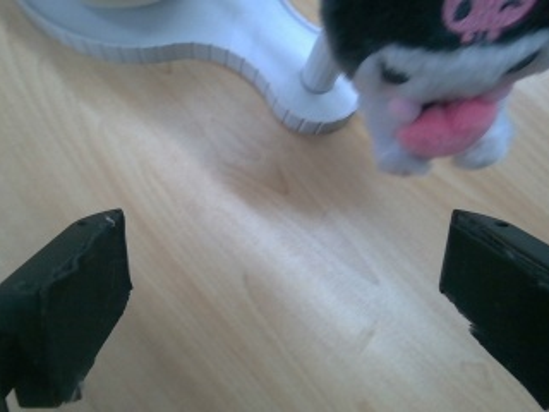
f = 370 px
est. distance the white stand at (232, 43) to the plush toy at (436, 78): 6 inches
Euclidean distance pixel (472, 266) to pixel (431, 381): 6 inches
deeper of pixel (486, 325) and the white stand at (232, 43): The white stand at (232, 43)
camera-to-plush toy at (436, 78) distance: 4 inches
